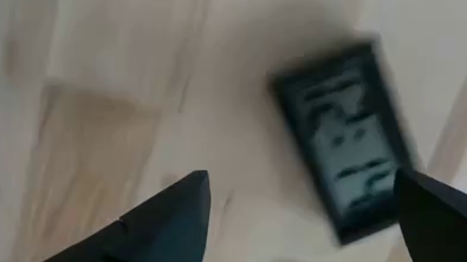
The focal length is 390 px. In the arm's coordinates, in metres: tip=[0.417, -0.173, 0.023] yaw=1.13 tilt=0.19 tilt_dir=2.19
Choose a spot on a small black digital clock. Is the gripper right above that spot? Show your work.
Small black digital clock: pixel (332, 96)
Where the gripper would land: (303, 167)
Offset right in the image ≈ 0.008 m
Offset up in the image ≈ 0.024 m
Image right, in the arm's axes = (cos(yaw), sin(yaw)) = (cos(1.13), sin(1.13)) = (0.427, 0.904)
Image up, in the arm's axes = (-sin(yaw), cos(yaw)) = (-0.904, 0.427)
Move = offset right × image right + offset up × image up = 0.008 × (0.427, 0.904) + 0.024 × (-0.904, 0.427) = (-0.018, 0.017) m
Goal = tip + move = (0.417, -0.173) + (-0.018, 0.017) = (0.399, -0.156) m
Distance to move = √((-0.018)² + 0.017²) = 0.025 m
Lined up (within 0.02 m)? 0.025 ≥ 0.02, so no
